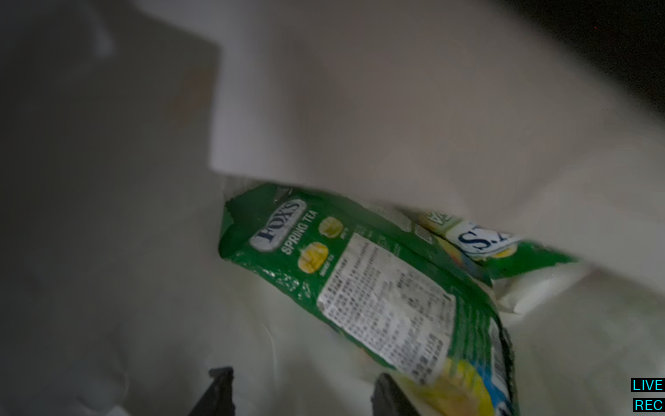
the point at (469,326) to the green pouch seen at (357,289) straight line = 6cm
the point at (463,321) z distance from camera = 14cm
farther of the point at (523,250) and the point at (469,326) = the point at (523,250)
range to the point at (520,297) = 19cm
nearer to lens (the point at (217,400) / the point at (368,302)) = the point at (217,400)
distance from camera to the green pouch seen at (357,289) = 13cm
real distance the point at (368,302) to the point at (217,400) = 8cm
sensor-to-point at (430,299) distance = 14cm
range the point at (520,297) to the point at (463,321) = 7cm
